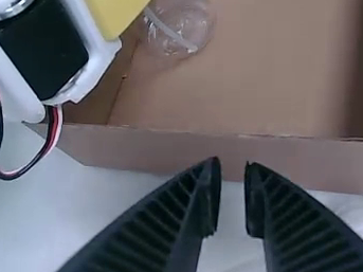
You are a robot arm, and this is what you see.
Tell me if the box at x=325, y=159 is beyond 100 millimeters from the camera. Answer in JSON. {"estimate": true}
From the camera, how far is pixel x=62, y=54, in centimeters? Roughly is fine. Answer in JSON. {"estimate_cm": 17}
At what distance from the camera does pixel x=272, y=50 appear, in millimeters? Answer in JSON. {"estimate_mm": 271}
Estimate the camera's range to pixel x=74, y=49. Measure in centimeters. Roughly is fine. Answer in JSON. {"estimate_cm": 18}
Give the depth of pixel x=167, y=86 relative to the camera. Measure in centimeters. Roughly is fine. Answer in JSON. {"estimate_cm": 28}
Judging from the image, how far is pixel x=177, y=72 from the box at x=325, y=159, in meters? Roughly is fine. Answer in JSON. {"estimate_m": 0.13}
